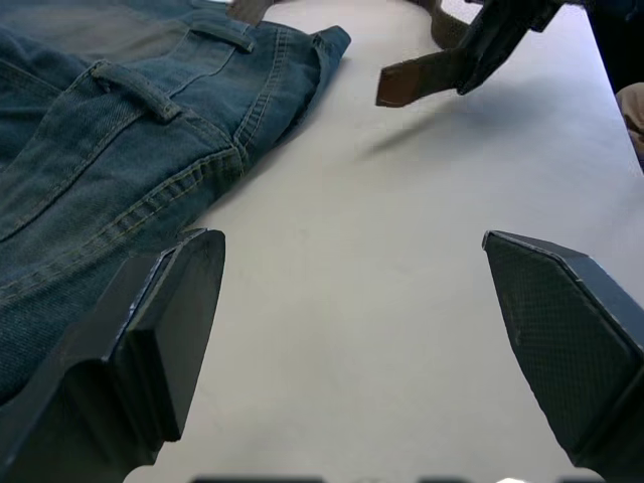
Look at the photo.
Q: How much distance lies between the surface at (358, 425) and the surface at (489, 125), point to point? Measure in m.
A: Close to 0.24 m.
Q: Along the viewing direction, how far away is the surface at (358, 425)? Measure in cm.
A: Roughly 15 cm from the viewpoint.
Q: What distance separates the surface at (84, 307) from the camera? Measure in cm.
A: It's roughly 17 cm from the lens.
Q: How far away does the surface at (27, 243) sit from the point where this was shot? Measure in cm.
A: I'd say 19 cm.
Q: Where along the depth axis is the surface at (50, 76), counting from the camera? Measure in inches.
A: Somewhere near 11 in.
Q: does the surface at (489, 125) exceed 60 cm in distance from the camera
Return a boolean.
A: false
